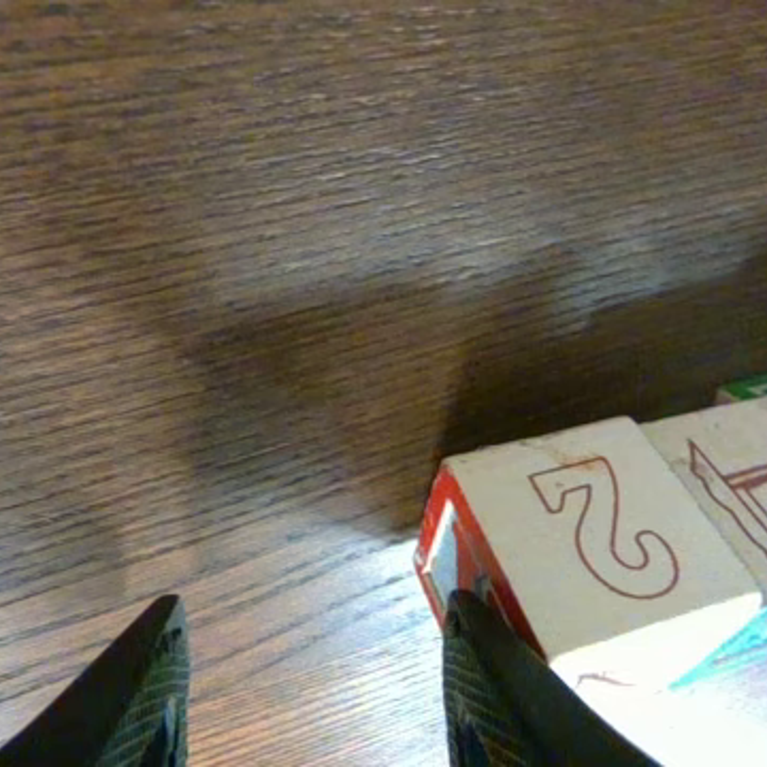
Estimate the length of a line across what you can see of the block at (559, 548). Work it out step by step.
True span: about 4.0 cm
Opposite edges: (484, 450), (664, 685)
Apparent span = sqrt((664 - 484)^2 + (685 - 450)^2) = 296 px
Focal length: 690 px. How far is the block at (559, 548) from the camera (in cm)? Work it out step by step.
Distance = focal length * true span / apparent span = 690 * 4.0 / 296 = 9.3 cm
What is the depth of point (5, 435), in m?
0.085
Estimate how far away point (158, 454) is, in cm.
9.3
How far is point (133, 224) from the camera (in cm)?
7.9
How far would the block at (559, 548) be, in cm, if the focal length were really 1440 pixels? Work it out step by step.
Distance = focal length * true span / apparent span = 1440 * 4.0 / 296 = 19.5 cm
